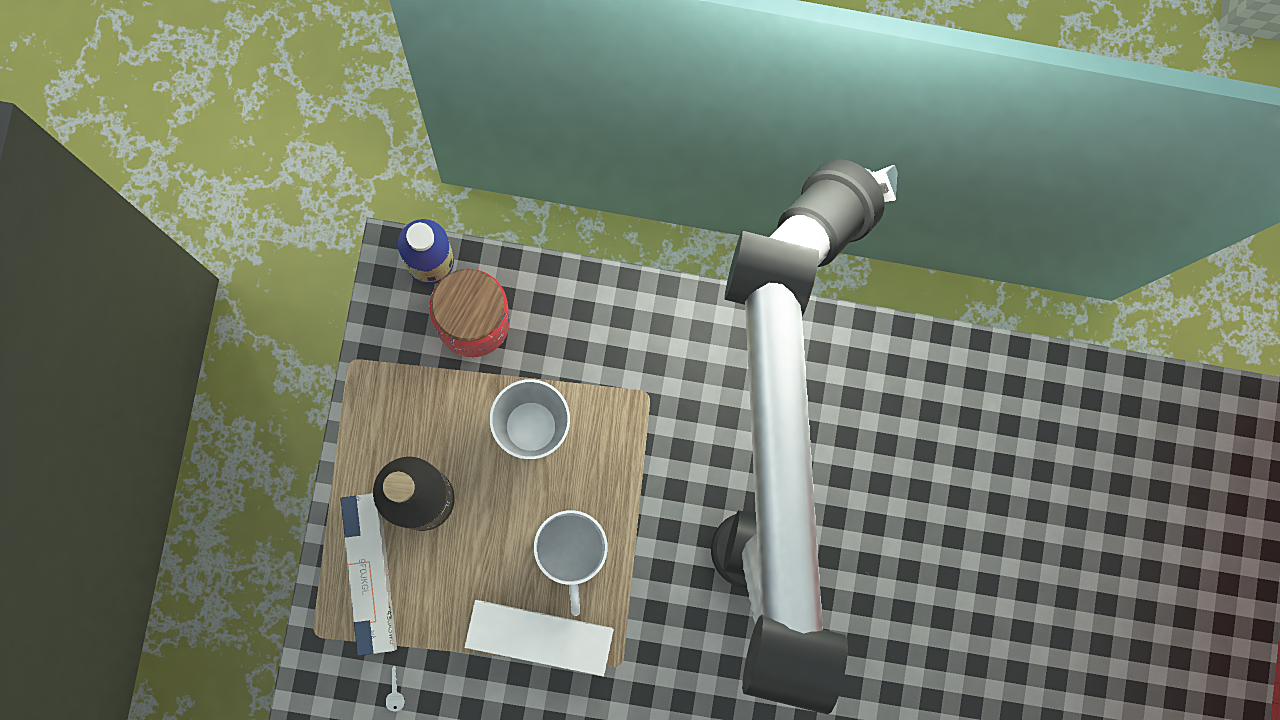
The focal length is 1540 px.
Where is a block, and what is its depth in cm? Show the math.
Position in the image: (539, 638)
Edge pixels: (470, 623), (608, 652)
Apparent span = √((608 - 470)² + (652 - 623)²) = 141 px
Real span ≈ 16.4 cm
Distance = focal length × real span / apparent span = 1540 × 16.4 / 141 = 179.1 cm
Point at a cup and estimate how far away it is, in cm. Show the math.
Position in the image: (529, 419)
Edge pixels: (490, 419), (569, 419)
Apparent span = 569 - 490 = 79 px
Real span ≈ 9.2 cm
Distance = focal length × real span / apparent span = 1540 × 9.2 / 79 = 179.3 cm
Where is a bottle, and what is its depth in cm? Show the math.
Position in the image: (426, 251)
Edge pixels: (404, 262), (448, 240)
Apparent span = √((448 - 404)² + (262 - 240)²) = 49 px
Real span ≈ 5.7 cm
Distance = focal length × real span / apparent span = 1540 × 5.7 / 49 = 179.1 cm
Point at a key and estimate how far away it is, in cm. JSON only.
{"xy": [395, 695], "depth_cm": 180.0}
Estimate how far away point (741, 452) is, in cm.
186.4
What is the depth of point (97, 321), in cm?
204.8
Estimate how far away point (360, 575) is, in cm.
178.0
